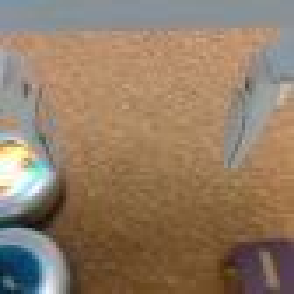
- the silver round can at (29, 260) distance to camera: 0.196 metres
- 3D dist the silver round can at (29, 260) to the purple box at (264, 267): 0.127 metres
